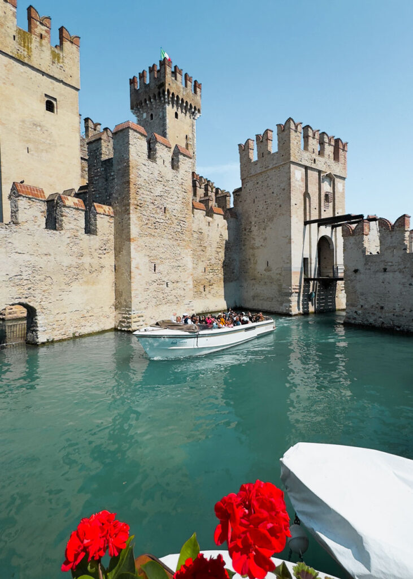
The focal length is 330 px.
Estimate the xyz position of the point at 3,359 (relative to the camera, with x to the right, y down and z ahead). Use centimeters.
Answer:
(-662, 229, 1061)

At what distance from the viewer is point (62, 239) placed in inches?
511

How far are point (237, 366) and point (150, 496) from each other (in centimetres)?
638

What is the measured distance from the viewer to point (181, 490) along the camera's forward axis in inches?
180

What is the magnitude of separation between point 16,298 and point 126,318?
4587 millimetres

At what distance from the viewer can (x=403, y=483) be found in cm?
327

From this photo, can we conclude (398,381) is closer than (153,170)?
Yes

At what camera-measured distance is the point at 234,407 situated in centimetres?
734

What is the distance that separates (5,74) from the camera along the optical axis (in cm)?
1605

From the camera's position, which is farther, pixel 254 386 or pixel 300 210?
pixel 300 210

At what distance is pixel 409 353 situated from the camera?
11.5m

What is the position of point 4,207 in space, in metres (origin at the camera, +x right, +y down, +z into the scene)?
(-10.05, -4.06, 16.19)

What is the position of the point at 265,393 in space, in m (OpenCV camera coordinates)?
(1.47, 2.59, 8.15)

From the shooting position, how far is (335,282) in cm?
2212

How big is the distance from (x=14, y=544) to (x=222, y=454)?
9.86 feet

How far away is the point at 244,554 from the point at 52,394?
7.90 meters

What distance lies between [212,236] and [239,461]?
17.4 m

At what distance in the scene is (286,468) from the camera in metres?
3.70

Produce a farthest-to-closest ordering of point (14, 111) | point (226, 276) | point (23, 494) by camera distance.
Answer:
point (226, 276)
point (14, 111)
point (23, 494)

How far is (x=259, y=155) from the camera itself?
2114cm

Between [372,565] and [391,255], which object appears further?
[391,255]

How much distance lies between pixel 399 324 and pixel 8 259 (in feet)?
53.6

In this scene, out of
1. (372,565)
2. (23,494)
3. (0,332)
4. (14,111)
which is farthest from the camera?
(14,111)
